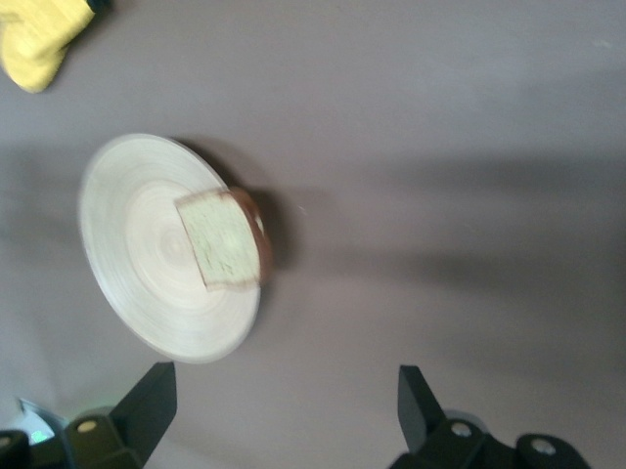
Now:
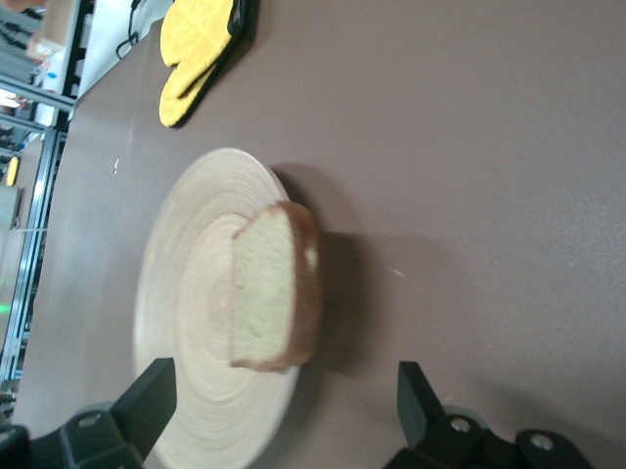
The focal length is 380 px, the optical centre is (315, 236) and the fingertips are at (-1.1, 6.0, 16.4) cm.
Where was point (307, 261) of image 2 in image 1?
[257, 224]
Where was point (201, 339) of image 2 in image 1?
[165, 273]
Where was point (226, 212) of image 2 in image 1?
[153, 179]
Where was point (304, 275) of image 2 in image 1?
[257, 233]
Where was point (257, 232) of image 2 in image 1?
[207, 206]
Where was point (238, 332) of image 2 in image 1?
[206, 266]
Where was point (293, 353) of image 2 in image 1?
[261, 273]
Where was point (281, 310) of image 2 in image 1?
[246, 253]
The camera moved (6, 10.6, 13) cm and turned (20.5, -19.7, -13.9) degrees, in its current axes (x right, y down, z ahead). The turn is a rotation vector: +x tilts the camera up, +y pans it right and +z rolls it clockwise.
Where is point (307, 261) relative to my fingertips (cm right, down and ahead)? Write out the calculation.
In image 1: (257, 224)
Lens distortion: small
Corrected for the turn = (257, 224) rotated by (-20.5, 19.7, 13.9) degrees = (377, 367)
Parallax in y = 367 - 261 = 106 px
Pixels from centre = 367 - 236 = 131 px
Depth = (focal length * move down - pixels from centre * move ahead) / parallax = (380 * 10.6 - 131 * 13) / 106 = (4028 - 1703) / 106 = 2325 / 106 = 21.9 cm
Right of the camera = (x - centre x) * depth / focal length = (307 - 315) * 21.9 / 380 = -0.5 cm
Down from the camera = (y - centre y) * depth / focal length = (261 - 236) * 21.9 / 380 = 1.4 cm
Offset = (right, down, depth) - fingertips = (-0.5, 1.4, 21.9) - (-1.1, 6.0, 16.4) = (0.6, -4.6, 5.5) cm
If I closed now, would that point be between the fingertips? no
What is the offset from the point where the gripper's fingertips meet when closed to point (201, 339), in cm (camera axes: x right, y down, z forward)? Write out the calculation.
In image 1: (165, 273)
Lens distortion: small
Corrected for the turn = (165, 273) rotated by (-20.5, 19.7, 13.9) degrees = (275, 389)
Parallax in x = 275 - 201 = 74 px
Pixels from centre = 275 - 315 = -40 px
Depth = (focal length * move right - pixels from centre * move ahead) / parallax = (380 * 6 - (-40) * 13) / 74 = (2280 - (-520)) / 74 = 2800 / 74 = 37.8 cm
Right of the camera: about -11.4 cm
Down from the camera: about 10.4 cm
Offset = (right, down, depth) - fingertips = (-11.4, 10.4, 37.8) - (-1.1, 6.0, 16.4) = (-10.3, 4.4, 21.4) cm
If I closed now, would that point be between the fingertips? no
